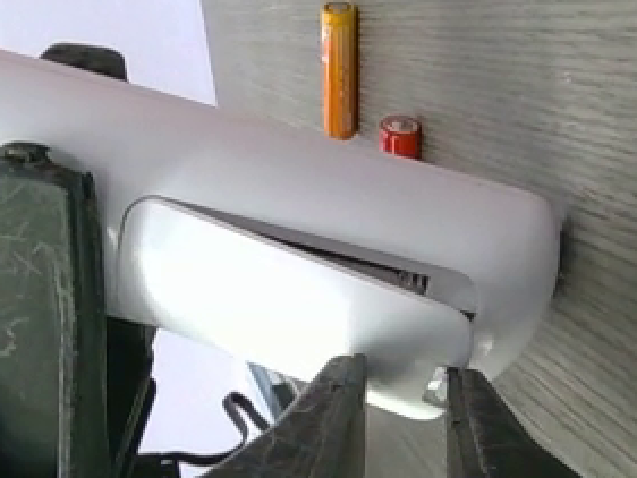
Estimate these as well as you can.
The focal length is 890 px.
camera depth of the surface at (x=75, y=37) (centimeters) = 67
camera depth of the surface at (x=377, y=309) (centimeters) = 14
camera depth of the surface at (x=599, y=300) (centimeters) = 15
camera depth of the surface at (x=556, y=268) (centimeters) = 15
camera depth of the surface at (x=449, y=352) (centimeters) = 14
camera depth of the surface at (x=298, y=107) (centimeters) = 37
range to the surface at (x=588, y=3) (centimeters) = 14
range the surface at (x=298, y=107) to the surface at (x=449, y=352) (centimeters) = 24
